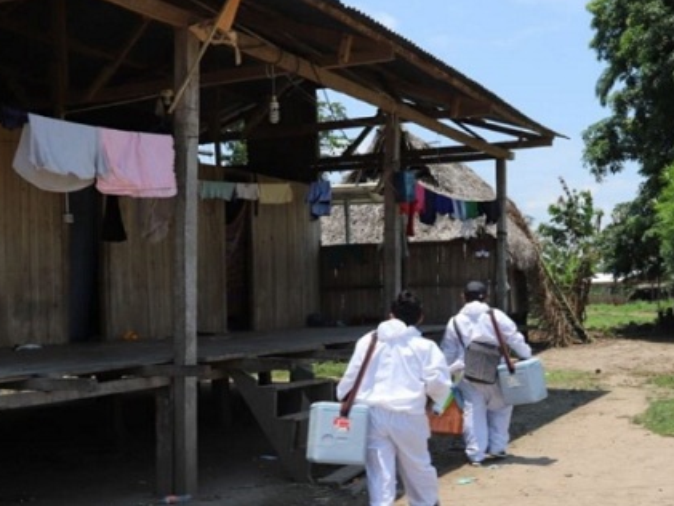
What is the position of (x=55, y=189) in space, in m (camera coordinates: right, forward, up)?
(-2.26, 7.40, 0.51)

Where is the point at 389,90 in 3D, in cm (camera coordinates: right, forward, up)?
(68, 1170, 209)

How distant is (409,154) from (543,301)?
693cm

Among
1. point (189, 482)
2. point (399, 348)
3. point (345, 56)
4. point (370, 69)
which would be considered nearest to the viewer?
point (399, 348)

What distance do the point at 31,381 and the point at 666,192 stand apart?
10.0m

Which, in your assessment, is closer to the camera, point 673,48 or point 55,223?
point 55,223

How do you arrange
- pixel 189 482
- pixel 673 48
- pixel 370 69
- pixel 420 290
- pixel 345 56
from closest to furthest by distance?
pixel 189 482 < pixel 345 56 < pixel 370 69 < pixel 420 290 < pixel 673 48

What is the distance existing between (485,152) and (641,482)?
798cm

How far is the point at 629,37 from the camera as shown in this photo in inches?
883

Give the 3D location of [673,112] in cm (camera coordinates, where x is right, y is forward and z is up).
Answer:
(807, 2163, 337)

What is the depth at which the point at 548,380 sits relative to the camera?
14765 millimetres

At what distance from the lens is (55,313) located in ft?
31.6

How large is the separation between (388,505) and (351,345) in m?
4.80

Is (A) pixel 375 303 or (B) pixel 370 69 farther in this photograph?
(A) pixel 375 303

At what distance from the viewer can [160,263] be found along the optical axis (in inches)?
434

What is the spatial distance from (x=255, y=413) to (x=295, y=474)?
64 centimetres

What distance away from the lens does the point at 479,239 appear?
54.6 feet

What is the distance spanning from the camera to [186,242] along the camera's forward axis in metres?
7.44

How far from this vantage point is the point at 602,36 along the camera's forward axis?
977 inches

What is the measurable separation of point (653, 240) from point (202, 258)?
44.8 ft

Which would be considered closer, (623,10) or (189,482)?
(189,482)

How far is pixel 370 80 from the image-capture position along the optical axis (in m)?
11.3

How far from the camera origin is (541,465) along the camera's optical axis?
8449mm
